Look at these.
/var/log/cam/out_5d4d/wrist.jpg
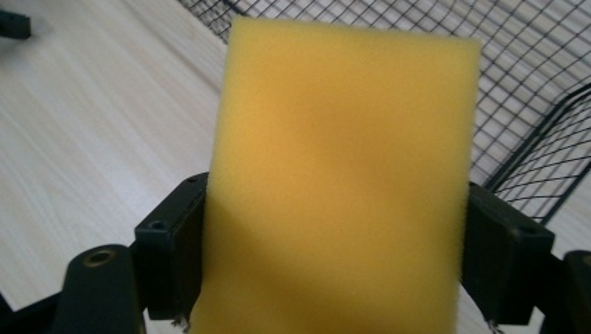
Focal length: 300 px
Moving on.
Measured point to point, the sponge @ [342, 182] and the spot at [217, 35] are 22.8 cm apart.
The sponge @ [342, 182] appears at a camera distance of 7.6 cm.
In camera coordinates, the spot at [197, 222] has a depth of 7.7 cm.
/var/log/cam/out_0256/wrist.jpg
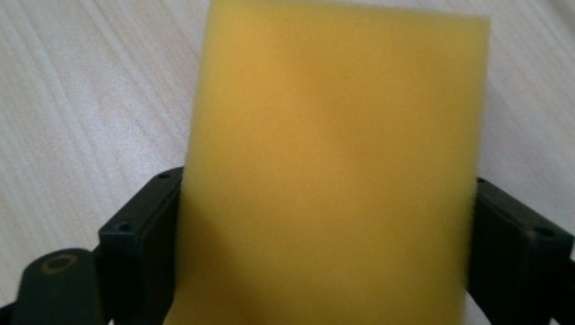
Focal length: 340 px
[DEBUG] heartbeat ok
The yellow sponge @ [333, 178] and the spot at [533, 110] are 8.3 cm apart.
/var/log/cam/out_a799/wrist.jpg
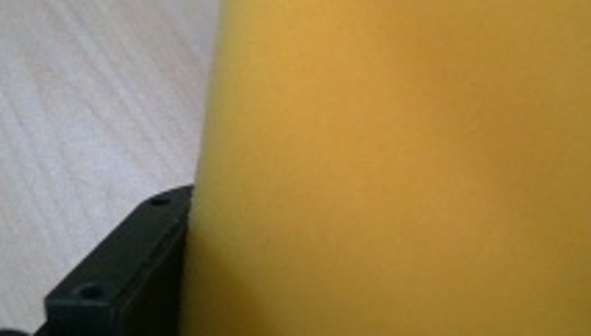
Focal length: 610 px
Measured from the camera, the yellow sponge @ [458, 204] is 7.5 cm away.
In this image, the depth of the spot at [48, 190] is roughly 16.9 cm.
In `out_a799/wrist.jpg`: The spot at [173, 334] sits 8.2 cm from the camera.
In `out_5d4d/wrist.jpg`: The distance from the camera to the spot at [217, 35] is 25.7 cm.
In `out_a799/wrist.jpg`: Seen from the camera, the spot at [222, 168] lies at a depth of 8.2 cm.
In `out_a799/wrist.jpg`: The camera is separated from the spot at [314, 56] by 7.8 cm.
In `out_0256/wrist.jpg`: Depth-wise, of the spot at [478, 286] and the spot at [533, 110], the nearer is the spot at [478, 286].
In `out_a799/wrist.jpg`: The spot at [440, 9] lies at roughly 7.6 cm from the camera.
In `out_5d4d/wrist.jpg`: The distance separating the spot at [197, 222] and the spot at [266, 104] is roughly 3.5 cm.
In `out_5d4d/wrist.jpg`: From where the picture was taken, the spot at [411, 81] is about 7.6 cm away.
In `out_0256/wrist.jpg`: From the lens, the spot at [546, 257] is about 6.4 cm away.
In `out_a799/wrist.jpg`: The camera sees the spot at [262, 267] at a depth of 8.0 cm.
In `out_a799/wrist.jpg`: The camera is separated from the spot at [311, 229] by 7.8 cm.
